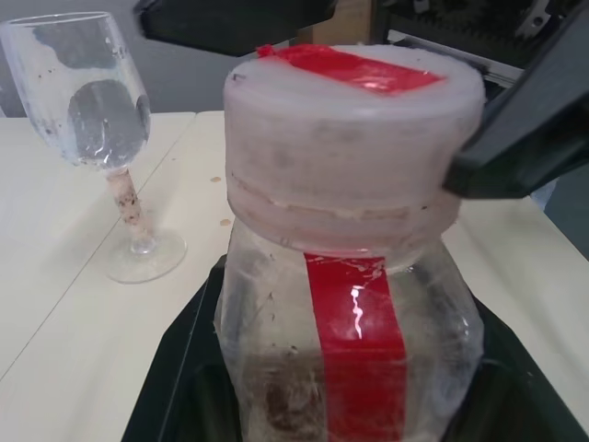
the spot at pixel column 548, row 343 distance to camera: 23.0 centimetres.
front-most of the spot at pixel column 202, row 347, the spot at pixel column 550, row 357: The spot at pixel column 202, row 347.
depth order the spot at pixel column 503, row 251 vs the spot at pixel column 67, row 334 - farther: The spot at pixel column 503, row 251.
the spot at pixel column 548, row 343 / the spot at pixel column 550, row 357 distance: 1.1 centimetres.
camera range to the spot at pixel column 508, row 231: 31.9 centimetres.
